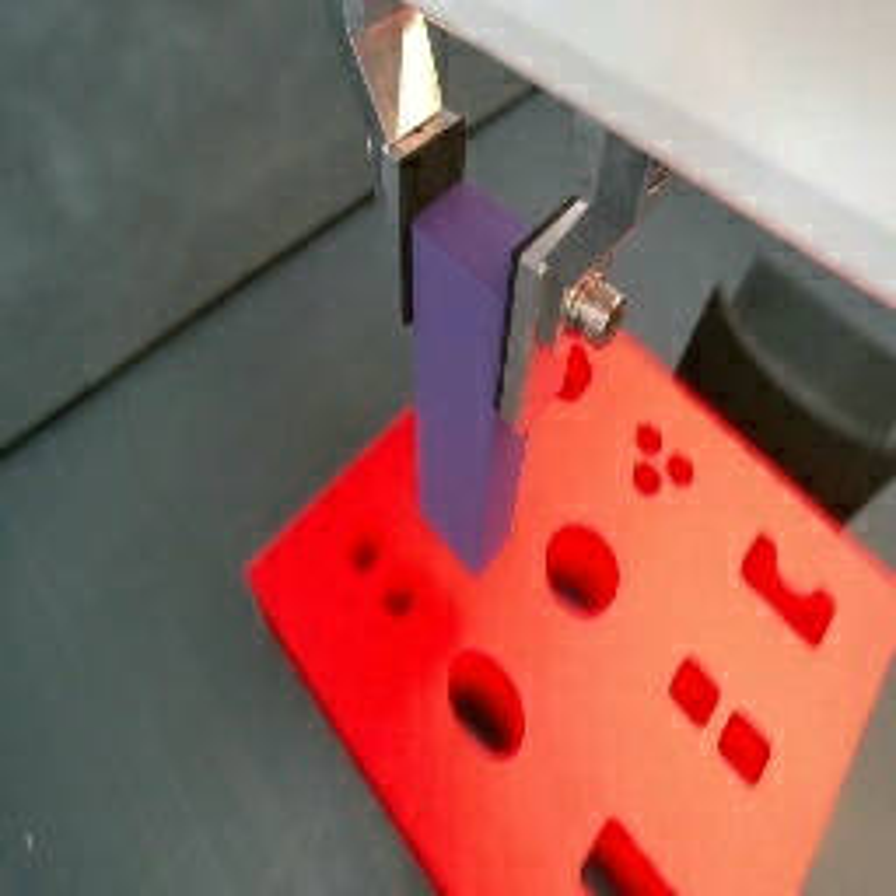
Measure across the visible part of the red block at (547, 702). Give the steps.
True span ≈ 23.0 cm
Opposite edges: (411, 839), (775, 475)
Span in pixels = √((775 − 411)² + (839 − 475)²) = 515 px
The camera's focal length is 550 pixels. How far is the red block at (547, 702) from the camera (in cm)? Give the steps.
Depth = focal length × true span ÷ span in pixels = 550 × 23.0 ÷ 515 = 24.6 cm
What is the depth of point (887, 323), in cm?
41.7
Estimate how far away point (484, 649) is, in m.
0.24
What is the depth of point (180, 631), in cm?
28.8
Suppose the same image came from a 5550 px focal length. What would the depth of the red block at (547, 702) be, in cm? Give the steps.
Depth = focal length × true span ÷ span in pixels = 5550 × 23.0 ÷ 515 = 247.9 cm
